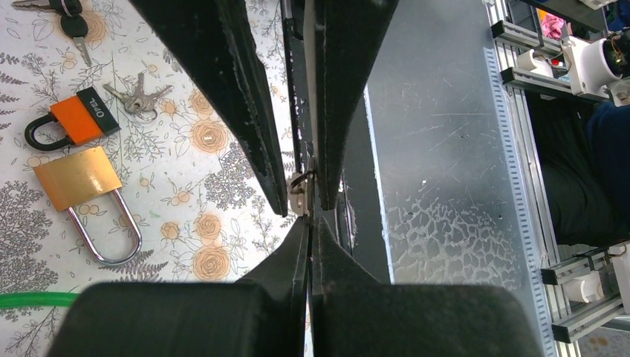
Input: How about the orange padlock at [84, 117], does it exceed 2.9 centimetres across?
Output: Yep
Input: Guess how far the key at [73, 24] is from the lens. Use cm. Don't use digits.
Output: Thirty-three centimetres
